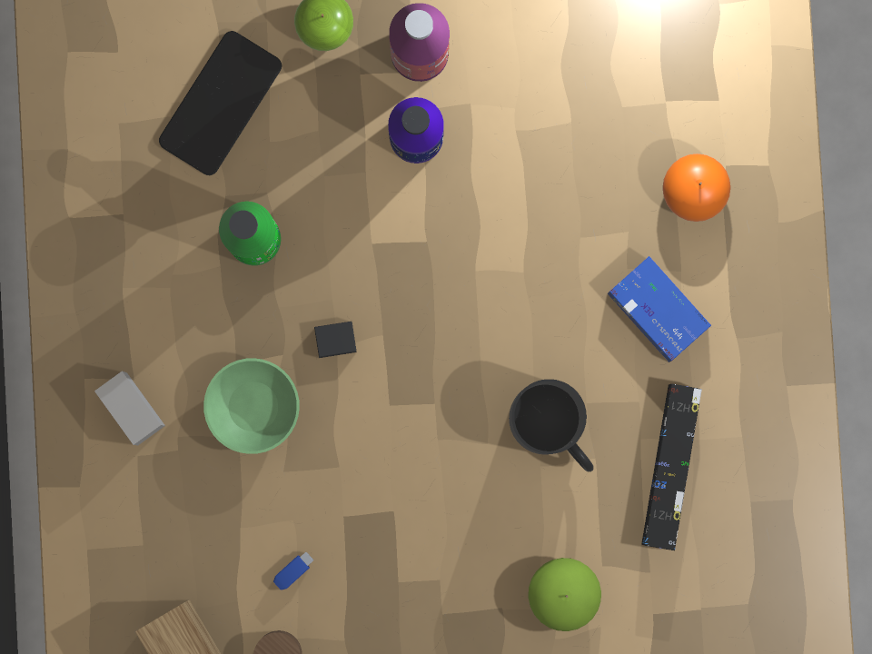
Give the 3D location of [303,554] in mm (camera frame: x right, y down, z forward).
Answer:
(-149, 257, 2868)

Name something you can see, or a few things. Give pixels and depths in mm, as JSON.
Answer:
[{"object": "plug", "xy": [292, 571], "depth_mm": 2865}, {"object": "bowl", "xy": [251, 406], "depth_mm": 2888}]

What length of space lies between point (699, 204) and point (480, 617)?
0.527 meters

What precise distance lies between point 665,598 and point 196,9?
859 millimetres

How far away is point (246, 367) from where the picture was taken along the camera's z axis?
113.20 inches

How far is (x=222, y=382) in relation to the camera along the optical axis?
2876mm

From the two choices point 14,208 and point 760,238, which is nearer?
point 760,238

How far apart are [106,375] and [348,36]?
1.552ft

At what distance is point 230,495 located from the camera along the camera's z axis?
288.7 cm

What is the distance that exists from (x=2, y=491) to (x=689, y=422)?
43.63 inches

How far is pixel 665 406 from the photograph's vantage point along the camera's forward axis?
288.3cm

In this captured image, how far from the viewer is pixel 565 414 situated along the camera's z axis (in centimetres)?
288.9

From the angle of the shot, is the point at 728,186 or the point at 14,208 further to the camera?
the point at 14,208

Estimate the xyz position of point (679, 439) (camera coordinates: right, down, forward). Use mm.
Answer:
(273, 126, 2851)

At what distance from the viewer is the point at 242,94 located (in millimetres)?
2904

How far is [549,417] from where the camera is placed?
9.477ft

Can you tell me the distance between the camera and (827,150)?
360.7 centimetres
